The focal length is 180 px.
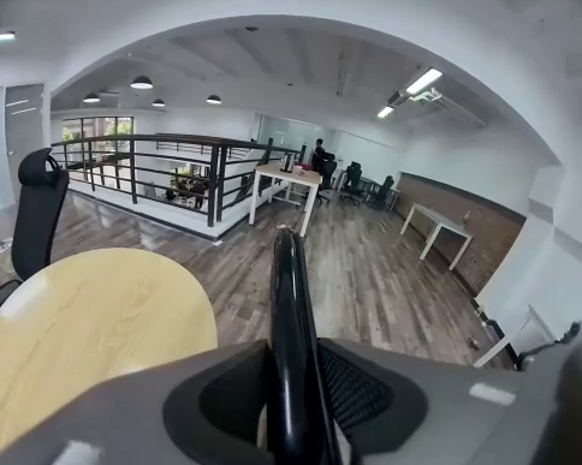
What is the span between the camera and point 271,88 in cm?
476.5

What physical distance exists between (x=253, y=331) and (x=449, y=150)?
17.039 ft

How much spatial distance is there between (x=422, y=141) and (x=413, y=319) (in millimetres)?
5497

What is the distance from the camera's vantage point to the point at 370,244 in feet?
9.04

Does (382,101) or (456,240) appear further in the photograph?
(382,101)

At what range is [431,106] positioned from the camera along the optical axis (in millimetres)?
3478

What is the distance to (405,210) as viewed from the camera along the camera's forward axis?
4.88 m

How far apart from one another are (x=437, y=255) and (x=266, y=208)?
138.87 inches

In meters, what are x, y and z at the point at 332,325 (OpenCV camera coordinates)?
(0.308, 0.680, 1.208)

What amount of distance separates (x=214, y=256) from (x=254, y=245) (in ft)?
1.53

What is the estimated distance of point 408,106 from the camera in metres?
4.11

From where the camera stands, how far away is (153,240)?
161.4 centimetres

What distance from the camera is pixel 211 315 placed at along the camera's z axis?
1.079 ft

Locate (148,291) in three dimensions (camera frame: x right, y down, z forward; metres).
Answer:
(-0.322, 0.125, 0.333)

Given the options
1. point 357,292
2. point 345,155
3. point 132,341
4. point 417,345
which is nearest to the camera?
point 132,341

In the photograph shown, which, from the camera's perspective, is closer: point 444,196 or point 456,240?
point 456,240

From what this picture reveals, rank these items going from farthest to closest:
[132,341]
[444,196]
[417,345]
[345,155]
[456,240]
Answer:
[345,155], [444,196], [456,240], [417,345], [132,341]

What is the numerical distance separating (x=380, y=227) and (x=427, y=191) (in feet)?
6.00

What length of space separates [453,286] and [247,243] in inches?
120.78

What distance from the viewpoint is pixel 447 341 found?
1.18m

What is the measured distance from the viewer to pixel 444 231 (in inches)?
121.28

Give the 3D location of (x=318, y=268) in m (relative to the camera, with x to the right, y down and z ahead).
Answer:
(0.281, 0.372, 1.834)

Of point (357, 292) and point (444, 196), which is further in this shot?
point (444, 196)
